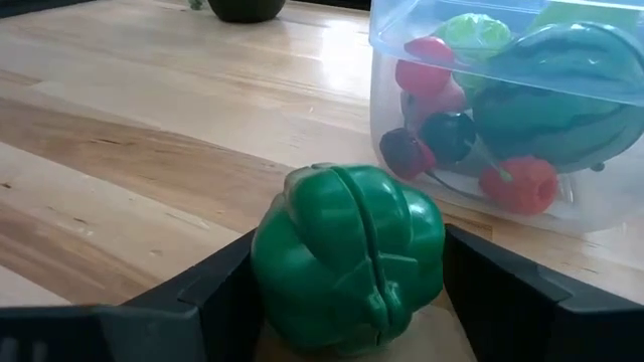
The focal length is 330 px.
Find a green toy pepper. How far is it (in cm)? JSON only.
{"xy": [347, 256], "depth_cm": 6.7}
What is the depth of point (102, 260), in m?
0.111
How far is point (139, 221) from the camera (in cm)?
12.5
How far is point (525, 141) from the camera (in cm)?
10.9
